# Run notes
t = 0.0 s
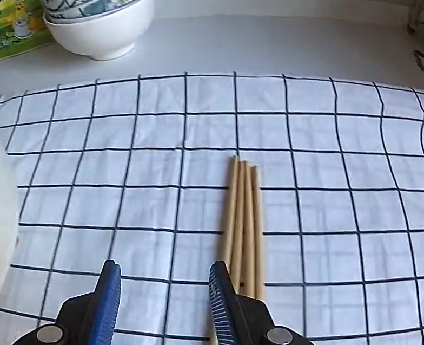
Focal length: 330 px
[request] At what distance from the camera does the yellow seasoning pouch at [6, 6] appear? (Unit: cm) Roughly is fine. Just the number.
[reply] 37
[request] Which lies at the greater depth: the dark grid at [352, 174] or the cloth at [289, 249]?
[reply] dark grid
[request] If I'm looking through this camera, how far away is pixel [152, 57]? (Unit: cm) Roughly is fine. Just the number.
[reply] 38
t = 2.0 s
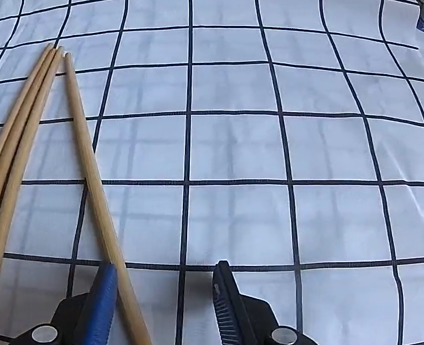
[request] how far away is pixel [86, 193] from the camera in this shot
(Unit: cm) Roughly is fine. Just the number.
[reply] 15
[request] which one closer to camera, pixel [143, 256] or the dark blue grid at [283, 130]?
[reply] pixel [143, 256]
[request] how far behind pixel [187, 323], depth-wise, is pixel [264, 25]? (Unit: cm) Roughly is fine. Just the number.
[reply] 9
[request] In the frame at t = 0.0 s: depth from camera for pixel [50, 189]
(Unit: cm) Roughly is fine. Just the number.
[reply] 27
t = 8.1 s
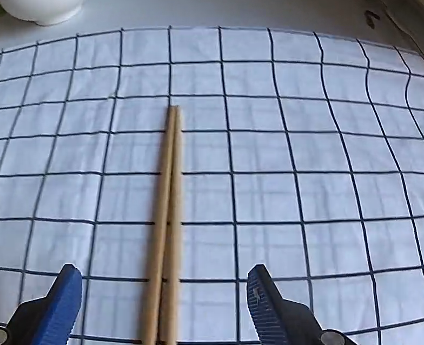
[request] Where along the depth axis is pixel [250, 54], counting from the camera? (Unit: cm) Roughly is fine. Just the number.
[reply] 29
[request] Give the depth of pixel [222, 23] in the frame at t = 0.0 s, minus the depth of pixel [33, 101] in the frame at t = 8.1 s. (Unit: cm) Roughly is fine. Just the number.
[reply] 15
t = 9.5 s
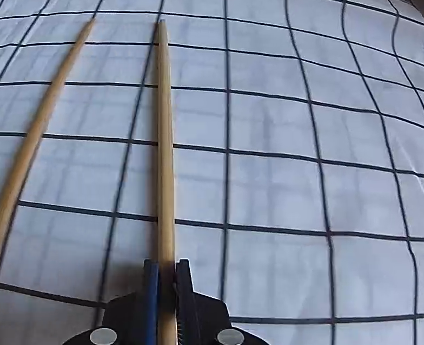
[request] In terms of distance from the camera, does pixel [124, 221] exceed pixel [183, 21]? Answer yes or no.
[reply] no
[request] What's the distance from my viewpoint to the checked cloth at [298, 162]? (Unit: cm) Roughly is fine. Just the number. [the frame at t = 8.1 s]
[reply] 25
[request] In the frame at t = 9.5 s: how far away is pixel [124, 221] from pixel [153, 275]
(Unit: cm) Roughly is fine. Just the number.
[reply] 4
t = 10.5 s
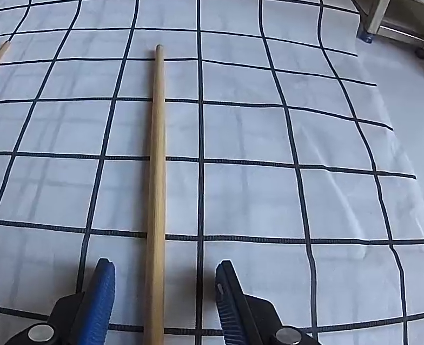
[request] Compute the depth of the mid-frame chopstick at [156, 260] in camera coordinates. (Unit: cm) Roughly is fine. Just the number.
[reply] 12
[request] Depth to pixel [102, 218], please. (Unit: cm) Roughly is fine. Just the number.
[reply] 13
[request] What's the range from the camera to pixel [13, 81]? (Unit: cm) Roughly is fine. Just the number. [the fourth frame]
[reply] 17
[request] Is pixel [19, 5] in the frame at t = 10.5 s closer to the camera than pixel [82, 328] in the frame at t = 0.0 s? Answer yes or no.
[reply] no
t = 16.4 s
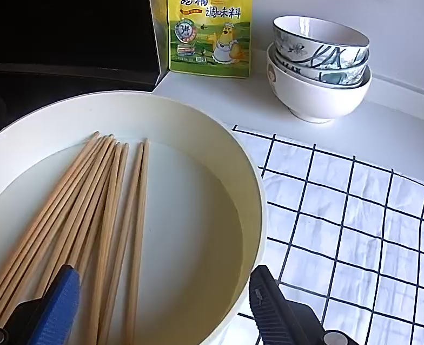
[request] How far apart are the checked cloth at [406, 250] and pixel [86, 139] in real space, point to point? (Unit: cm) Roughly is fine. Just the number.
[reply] 37
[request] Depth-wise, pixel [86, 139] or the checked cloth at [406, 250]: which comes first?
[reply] checked cloth at [406, 250]
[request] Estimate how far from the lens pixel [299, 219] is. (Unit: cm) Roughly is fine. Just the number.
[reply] 32
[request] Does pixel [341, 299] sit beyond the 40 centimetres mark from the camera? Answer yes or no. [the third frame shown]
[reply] no
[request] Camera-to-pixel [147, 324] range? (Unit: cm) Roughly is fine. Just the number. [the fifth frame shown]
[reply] 11
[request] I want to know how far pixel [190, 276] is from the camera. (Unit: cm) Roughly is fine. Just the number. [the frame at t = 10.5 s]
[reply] 12
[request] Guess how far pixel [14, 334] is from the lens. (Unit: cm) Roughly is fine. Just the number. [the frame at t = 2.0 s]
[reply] 11
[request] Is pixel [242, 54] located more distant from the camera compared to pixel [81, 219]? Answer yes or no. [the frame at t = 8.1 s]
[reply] yes
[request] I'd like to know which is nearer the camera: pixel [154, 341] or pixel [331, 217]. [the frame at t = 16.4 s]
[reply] pixel [154, 341]
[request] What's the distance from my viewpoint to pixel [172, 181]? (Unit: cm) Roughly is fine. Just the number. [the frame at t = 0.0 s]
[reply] 27
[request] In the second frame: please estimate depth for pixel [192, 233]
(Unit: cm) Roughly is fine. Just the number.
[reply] 14
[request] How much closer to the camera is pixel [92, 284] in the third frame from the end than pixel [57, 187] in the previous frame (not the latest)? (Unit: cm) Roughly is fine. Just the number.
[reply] 2
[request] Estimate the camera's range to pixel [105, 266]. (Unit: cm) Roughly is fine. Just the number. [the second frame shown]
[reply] 11
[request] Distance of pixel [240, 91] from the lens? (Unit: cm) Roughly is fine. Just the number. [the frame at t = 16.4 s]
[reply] 47
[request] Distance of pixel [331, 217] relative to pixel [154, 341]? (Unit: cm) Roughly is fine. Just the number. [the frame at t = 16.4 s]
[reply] 21
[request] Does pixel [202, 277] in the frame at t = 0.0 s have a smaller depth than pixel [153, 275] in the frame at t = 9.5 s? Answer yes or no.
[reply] no
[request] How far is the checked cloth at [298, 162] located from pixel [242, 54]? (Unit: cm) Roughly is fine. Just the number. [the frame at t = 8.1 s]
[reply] 12
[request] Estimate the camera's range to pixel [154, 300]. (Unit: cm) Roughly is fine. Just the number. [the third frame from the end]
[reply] 9
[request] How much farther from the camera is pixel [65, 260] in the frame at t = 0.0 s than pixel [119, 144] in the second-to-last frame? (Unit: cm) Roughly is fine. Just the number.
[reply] 7
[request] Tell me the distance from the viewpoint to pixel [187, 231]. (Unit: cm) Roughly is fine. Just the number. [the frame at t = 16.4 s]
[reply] 28
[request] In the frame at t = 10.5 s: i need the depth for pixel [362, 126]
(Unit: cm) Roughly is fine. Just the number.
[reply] 19
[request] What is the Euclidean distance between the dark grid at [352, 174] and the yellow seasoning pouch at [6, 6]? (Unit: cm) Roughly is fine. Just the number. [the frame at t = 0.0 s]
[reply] 49
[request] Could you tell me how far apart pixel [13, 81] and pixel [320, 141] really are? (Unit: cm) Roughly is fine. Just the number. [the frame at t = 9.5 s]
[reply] 18
